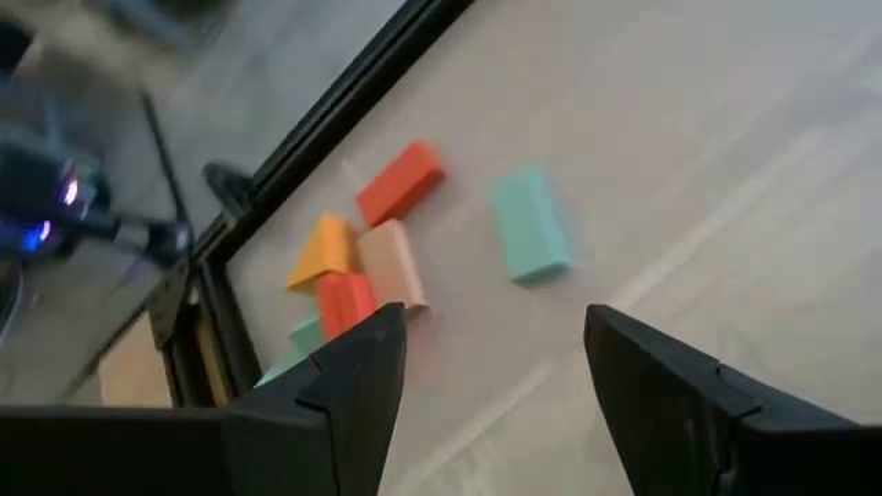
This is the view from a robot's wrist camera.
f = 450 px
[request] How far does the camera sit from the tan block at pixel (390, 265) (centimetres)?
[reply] Along the camera's viewing axis, the tan block at pixel (390, 265) is 28.4 cm out.
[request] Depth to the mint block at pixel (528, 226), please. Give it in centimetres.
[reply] In this image, the depth of the mint block at pixel (528, 226) is roughly 24.6 cm.
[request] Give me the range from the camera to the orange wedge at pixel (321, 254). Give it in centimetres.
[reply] The orange wedge at pixel (321, 254) has a depth from the camera of 30.2 cm.
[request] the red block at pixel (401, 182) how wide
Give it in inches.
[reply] The real-world width of the red block at pixel (401, 182) is close to 1.4 in.
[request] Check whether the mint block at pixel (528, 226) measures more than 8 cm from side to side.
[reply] no
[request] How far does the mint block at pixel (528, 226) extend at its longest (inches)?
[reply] End to end, the mint block at pixel (528, 226) spans about 2.6 in.
